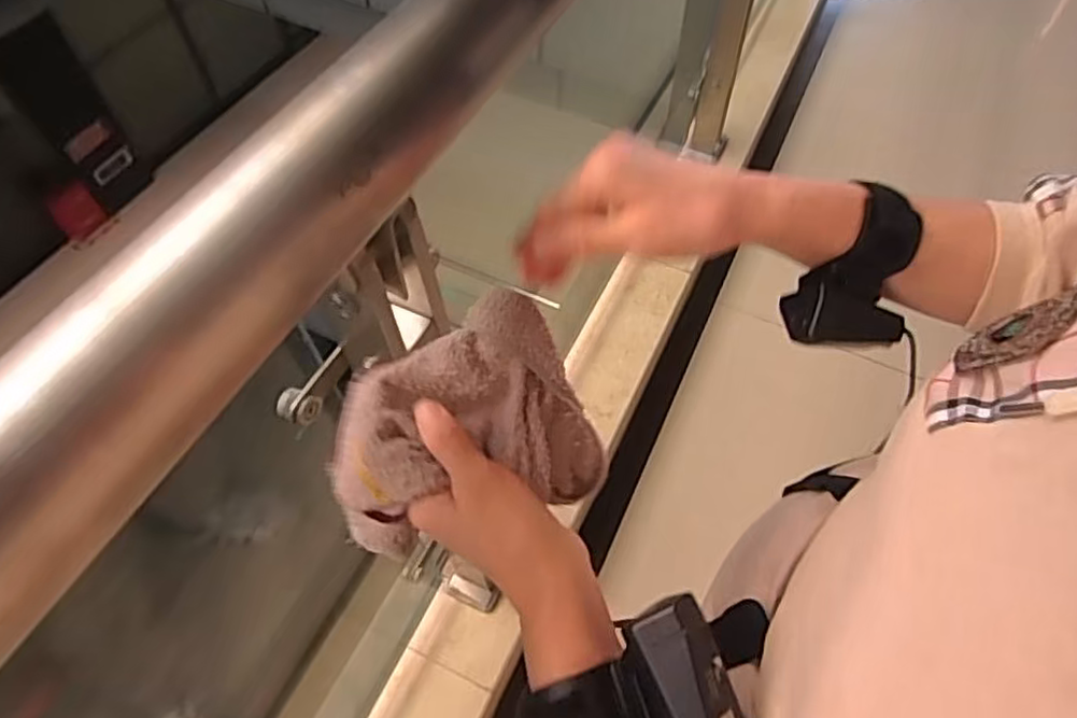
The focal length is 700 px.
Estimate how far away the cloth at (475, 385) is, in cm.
39.4
